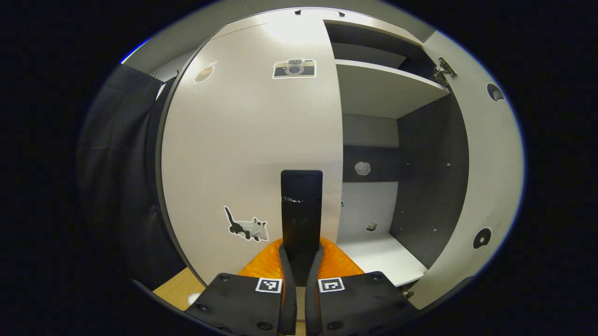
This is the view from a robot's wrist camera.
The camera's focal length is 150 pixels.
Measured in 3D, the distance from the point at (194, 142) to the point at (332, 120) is 16.0 centimeters.
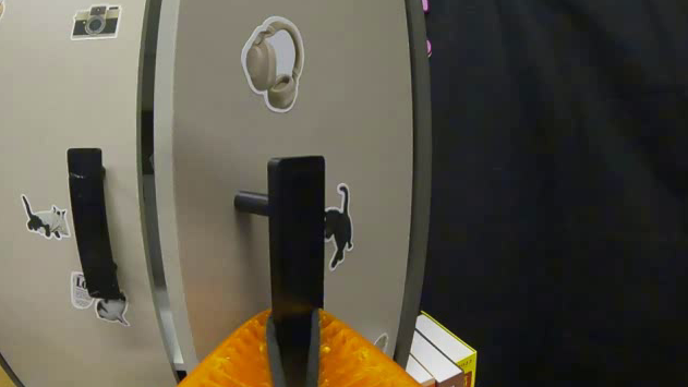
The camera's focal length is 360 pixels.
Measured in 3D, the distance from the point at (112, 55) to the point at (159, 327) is 30.8 centimeters.
